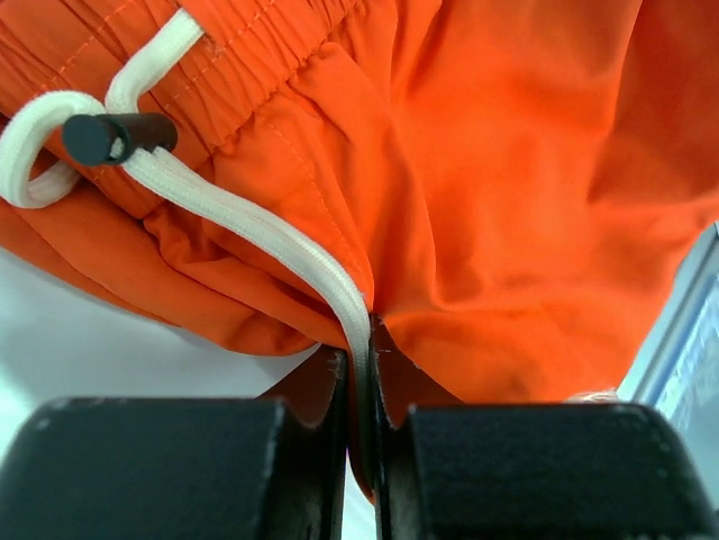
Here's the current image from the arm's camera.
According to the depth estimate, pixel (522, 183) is 19 cm from the camera.
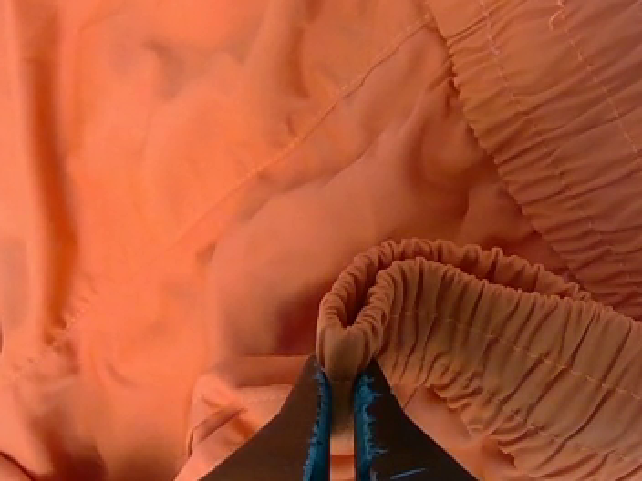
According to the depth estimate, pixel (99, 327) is 29 cm from the camera.
